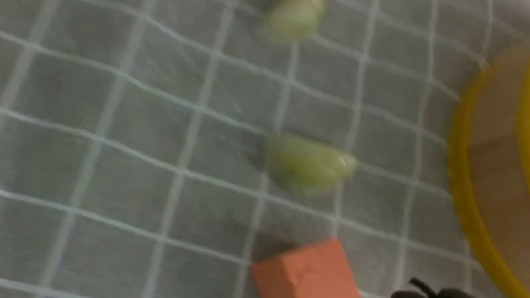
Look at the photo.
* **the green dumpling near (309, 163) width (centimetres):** 3.3
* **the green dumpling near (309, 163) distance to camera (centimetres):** 33.2
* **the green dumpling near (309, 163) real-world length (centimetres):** 5.2
